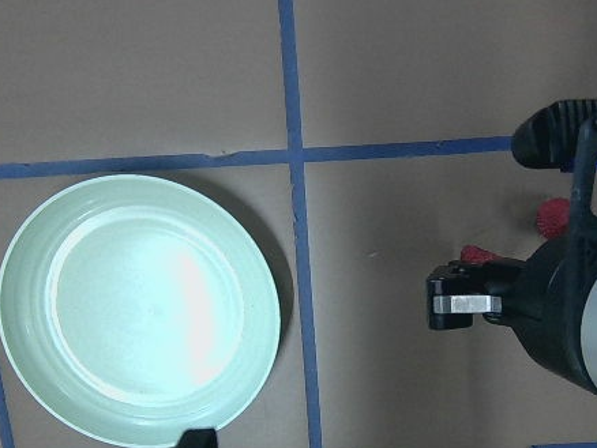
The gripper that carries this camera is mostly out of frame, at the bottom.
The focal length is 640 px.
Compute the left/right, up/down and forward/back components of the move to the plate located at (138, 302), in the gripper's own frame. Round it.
Left by 18 cm, then down by 3 cm, then forward by 30 cm.
